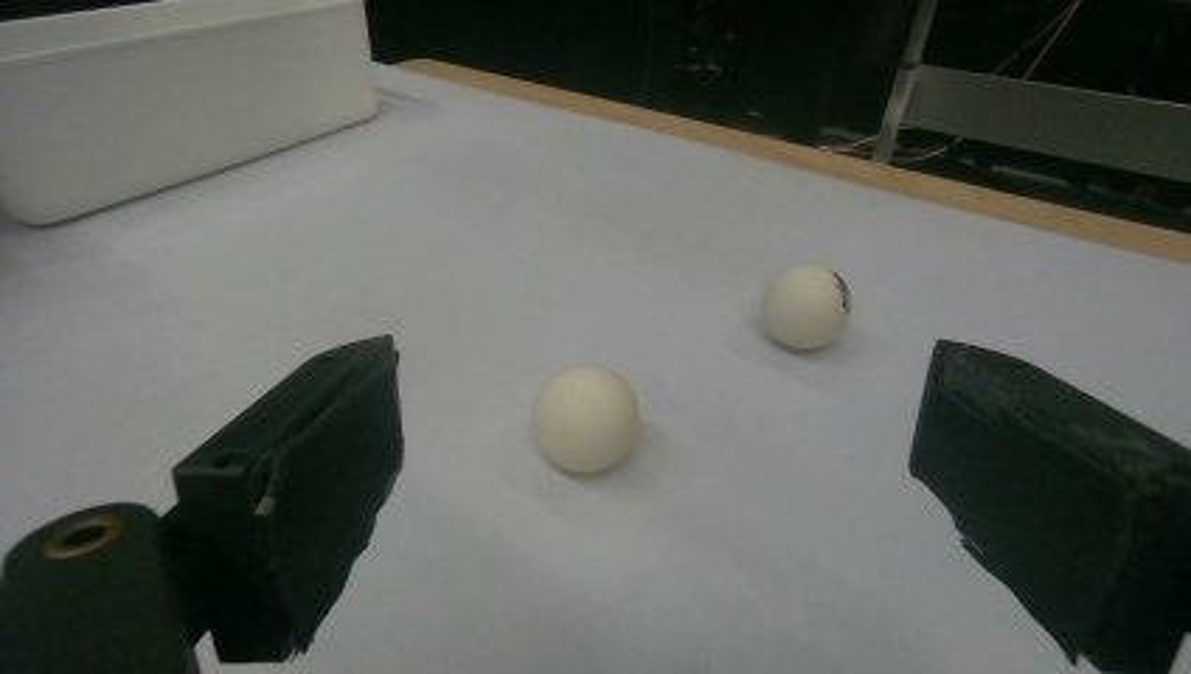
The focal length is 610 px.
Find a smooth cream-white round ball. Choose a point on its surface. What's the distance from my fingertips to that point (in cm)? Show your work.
Where the fingertips would meet: pixel (642, 371), depth ≈ 11.2 cm
Smooth cream-white round ball: pixel (585, 405), depth ≈ 21.4 cm
Forward = object depth − fingertip depth = 21.4 − 11.2 = 10.2 cm
Right of the fingertips ≈ -1.2 cm
Down from the fingertips ≈ 1.8 cm
Distance = √(forward² + right² + down²) = √(10.2² + (-1.2)² + 1.8²) = 10.4 cm
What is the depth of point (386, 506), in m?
0.220
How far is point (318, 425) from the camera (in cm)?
6.9
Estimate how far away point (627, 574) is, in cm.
20.2
